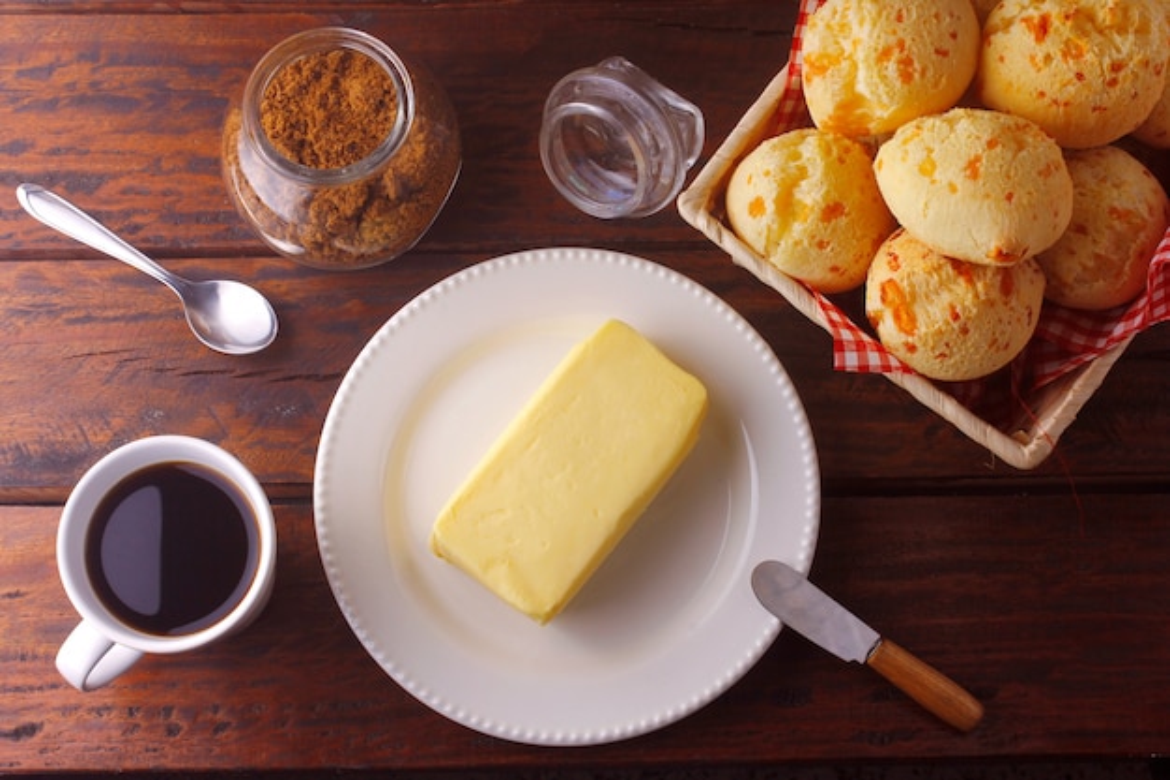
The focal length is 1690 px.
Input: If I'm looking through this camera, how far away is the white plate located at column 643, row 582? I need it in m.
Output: about 0.676 m
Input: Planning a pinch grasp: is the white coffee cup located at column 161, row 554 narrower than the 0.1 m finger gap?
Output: yes
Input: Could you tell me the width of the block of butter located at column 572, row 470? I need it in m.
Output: about 0.060 m
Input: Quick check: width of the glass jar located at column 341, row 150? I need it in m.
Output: about 0.092 m
